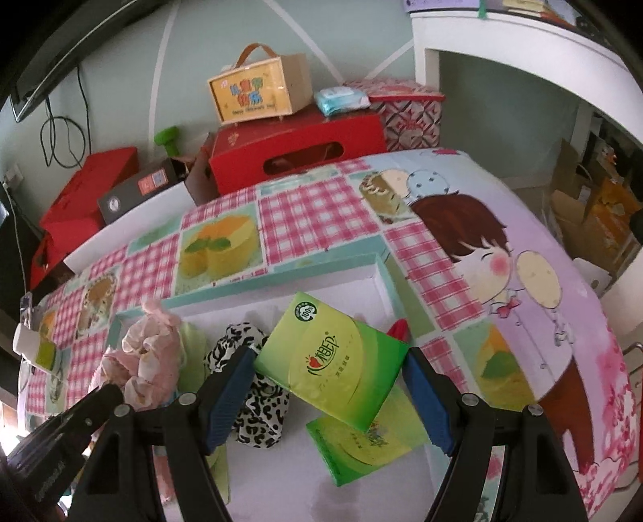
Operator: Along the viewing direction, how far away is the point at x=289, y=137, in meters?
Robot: 0.380 m
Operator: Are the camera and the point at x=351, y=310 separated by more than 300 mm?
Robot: no
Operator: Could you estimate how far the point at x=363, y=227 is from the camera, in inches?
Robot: 10.1 in
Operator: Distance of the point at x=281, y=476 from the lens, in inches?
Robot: 5.1 in
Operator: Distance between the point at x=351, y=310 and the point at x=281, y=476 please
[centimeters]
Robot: 14.0 cm
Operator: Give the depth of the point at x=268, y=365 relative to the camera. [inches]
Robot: 4.2 in
